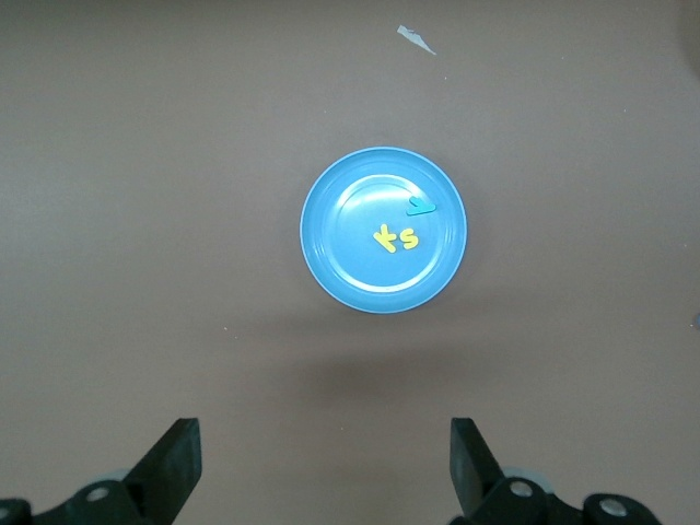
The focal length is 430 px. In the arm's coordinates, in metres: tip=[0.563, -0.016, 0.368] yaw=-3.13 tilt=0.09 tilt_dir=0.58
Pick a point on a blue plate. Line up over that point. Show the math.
Blue plate: at (383, 229)
Spot straight below the gripper: (367, 277)
Offset right in the image: about 0.021 m
Offset up in the image: about 0.060 m
Image right, in the arm's axes = (cos(yaw), sin(yaw)) = (cos(-3.13), sin(-3.13)) = (-1.000, -0.012)
Image up, in the arm's axes = (-sin(yaw), cos(yaw)) = (0.012, -1.000)
Move = offset right * image right + offset up * image up = 0.021 * (-1.000, -0.012) + 0.060 * (0.012, -1.000) = (-0.020, -0.060) m
New position = tip + move = (0.563, -0.016) + (-0.020, -0.060) = (0.543, -0.076) m
Distance to move = sqrt((-0.020)^2 + (-0.060)^2) = 0.063 m
Lined up already (within 0.02 m)? 0.063 >= 0.02, so no
